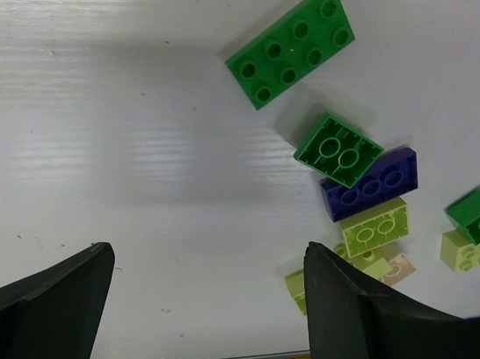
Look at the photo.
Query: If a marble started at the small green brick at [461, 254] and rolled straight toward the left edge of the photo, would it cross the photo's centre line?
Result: yes
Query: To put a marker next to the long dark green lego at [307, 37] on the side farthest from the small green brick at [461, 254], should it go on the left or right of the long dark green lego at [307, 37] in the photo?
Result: left
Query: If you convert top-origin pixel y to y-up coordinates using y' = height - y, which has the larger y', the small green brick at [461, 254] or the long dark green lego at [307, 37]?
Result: the long dark green lego
